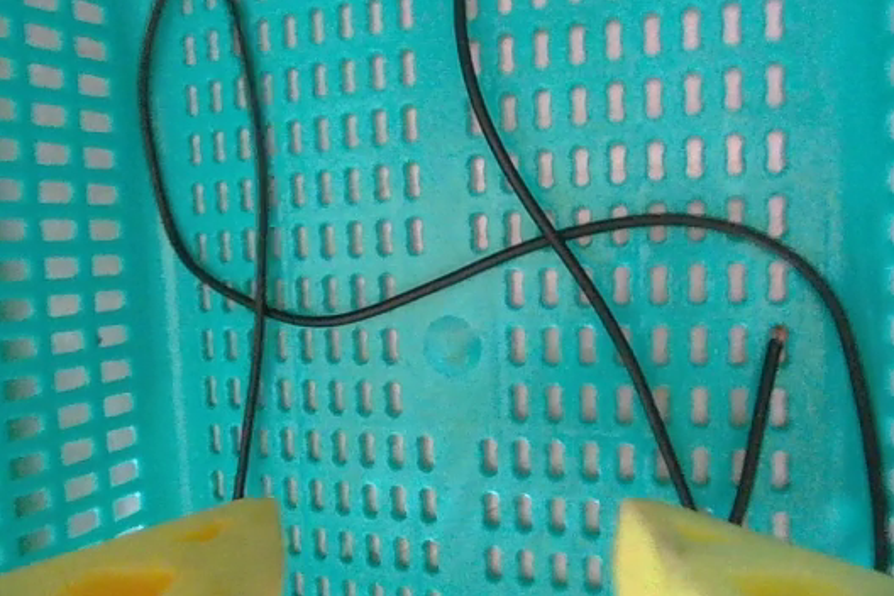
- Would a move to the left bring the gripper in line with the teal basket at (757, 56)?
- No
- Forward gap along the gripper's pointing direction between gripper tips and the teal basket?
- Looks like 9.1 cm.
- Work out whether, in its camera frame, the gripper shifts up or down to point straight at the teal basket.
- In the picture, up.
